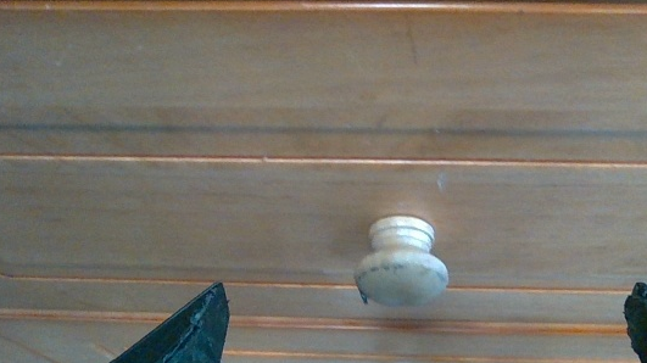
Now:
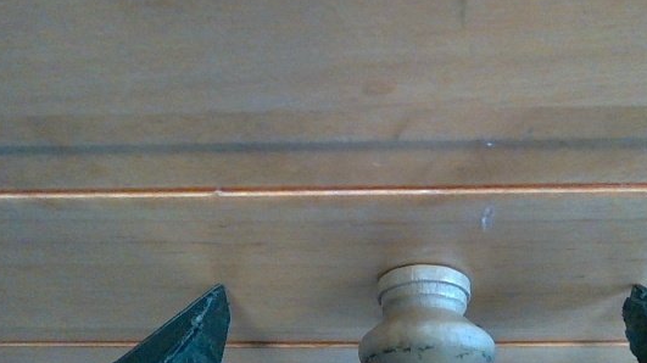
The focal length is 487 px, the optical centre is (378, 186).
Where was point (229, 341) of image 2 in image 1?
[254, 279]
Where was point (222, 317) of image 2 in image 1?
on the gripper
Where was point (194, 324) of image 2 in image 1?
on the gripper
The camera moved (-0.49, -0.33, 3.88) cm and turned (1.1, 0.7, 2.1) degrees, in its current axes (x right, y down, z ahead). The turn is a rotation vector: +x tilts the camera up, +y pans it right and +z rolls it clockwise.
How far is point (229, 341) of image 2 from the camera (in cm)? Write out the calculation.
Same point in image 1: (254, 279)
Lens distortion: small
Corrected for the turn = (254, 279) rotated by (-1.1, -0.7, -2.1) degrees = (251, 294)
Disparity in y = 294 - 341 = -47 px
Pixels from centre = 294 - 186 = 108 px
Depth = (focal length × move down - pixels from centre × move ahead) / disparity = (487 × (-0.33) - 108 × 3.88) / (-47) = (-160.71 - 419.04) / (-47) = -579.75 / (-47) = 12.3 cm
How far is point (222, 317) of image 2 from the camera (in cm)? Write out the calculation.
Same point in image 1: it moves with the camera, so can't triangulate
Depth by eye ≈ 9.2 cm
